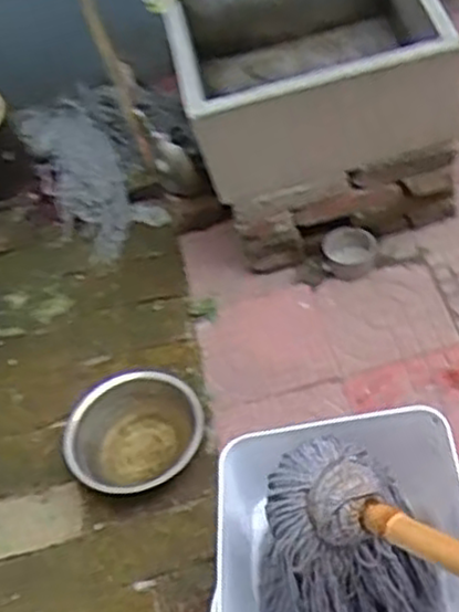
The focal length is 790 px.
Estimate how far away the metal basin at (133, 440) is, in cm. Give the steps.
Edges: (62, 435), (204, 435)
Physical size ≈ 25.5 cm
Apparent size = 204 − 62 = 142 px
Distance from the camera = focal length × physical size / apparent size = 790 × 25.5 / 142 = 141.9 cm
